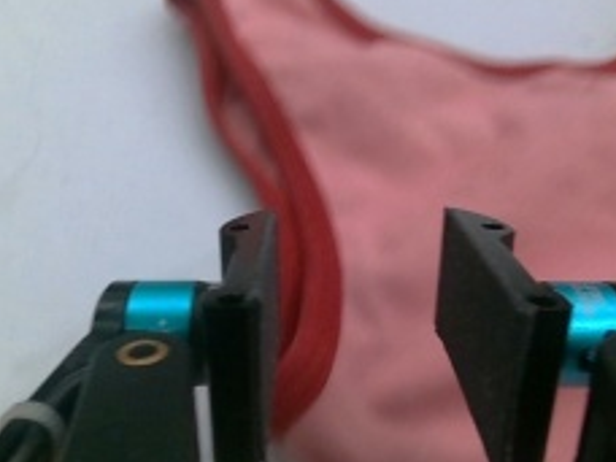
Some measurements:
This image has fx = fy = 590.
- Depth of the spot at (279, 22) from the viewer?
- 8.3 inches
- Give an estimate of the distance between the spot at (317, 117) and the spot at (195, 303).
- 4.4 inches
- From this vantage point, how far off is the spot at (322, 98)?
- 7.4 inches
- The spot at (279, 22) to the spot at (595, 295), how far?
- 6.3 inches
